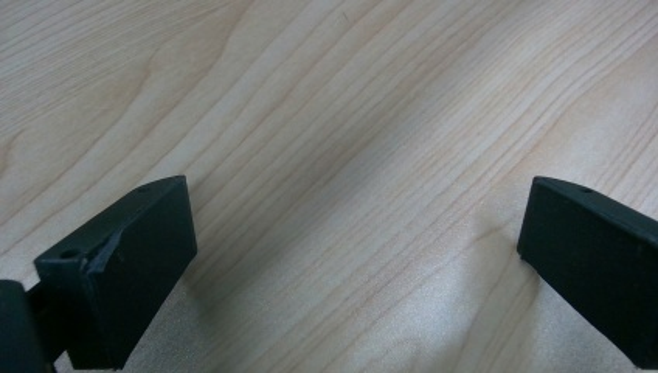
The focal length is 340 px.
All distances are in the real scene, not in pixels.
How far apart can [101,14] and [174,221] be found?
115 millimetres

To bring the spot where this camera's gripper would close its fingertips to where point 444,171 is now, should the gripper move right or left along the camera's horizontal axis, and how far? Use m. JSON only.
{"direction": "right", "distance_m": 0.027}

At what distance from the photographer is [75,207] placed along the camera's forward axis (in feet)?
0.34

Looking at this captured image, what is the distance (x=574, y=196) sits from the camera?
7.3 centimetres

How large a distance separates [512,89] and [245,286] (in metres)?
0.11

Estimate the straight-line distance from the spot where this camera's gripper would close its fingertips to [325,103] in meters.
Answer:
0.03

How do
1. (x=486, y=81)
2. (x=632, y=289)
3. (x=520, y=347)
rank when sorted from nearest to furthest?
(x=632, y=289) → (x=520, y=347) → (x=486, y=81)

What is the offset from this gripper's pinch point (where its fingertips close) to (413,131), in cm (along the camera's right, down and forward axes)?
(1.8, -2.0, 0.1)

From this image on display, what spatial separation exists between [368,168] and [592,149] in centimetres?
7.4

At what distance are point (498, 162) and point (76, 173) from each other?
136 millimetres

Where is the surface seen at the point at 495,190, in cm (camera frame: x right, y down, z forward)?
(5.1, 0.1, 10.4)

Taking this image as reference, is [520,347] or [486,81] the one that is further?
[486,81]

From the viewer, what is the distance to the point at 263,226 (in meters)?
0.10

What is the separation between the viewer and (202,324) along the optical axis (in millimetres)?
89

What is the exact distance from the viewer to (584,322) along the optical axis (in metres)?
0.09

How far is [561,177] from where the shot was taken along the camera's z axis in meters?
0.10

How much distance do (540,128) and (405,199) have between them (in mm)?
54

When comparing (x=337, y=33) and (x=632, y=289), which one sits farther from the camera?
(x=337, y=33)

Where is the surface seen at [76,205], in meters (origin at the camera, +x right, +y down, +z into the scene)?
(-0.078, 0.006, 0.103)

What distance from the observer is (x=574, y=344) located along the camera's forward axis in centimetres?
8.6

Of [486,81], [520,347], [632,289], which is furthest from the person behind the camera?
[486,81]

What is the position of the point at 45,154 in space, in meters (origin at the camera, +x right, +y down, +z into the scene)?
(-0.094, -0.011, 0.111)

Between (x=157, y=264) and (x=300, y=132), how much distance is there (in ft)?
0.20

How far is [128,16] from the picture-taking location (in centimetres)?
13.7

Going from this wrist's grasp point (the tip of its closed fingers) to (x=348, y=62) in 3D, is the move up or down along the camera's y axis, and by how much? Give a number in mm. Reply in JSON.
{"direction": "up", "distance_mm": 48}

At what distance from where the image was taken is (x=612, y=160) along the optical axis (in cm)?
10.7
